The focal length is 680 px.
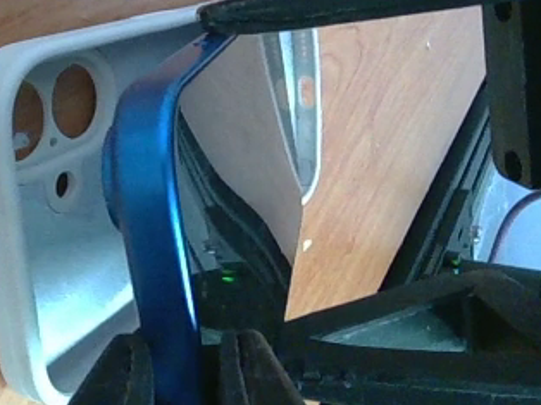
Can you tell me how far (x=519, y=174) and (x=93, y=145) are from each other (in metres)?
0.103

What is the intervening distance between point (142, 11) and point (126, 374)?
112mm

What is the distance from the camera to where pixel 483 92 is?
0.612 meters

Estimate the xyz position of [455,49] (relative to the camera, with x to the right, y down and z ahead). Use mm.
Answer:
(133, -112, 501)

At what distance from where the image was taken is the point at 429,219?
463 mm

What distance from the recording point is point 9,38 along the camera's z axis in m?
0.128

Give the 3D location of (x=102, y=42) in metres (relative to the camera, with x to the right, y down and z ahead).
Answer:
(-0.037, -0.035, 0.143)

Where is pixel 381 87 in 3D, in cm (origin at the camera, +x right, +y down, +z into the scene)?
(5.6, -6.0, 35.3)

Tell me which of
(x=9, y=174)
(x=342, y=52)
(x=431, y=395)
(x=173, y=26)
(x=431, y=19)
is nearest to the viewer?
(x=9, y=174)

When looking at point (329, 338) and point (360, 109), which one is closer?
point (329, 338)

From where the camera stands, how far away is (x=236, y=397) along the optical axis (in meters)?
0.075

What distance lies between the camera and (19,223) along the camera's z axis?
12.3 cm

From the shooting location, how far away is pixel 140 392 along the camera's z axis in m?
0.077

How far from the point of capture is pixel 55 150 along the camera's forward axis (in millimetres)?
141

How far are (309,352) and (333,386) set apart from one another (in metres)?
0.011

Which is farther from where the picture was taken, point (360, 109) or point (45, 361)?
point (360, 109)

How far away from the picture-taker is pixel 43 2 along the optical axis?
0.135 m

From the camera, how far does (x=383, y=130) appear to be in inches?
14.29

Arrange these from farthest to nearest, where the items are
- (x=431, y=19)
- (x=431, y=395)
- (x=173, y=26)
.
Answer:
(x=431, y=19) → (x=173, y=26) → (x=431, y=395)

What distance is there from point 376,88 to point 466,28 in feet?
0.734

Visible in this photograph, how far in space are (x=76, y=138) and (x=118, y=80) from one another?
1.9 cm

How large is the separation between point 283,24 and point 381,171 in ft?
0.807
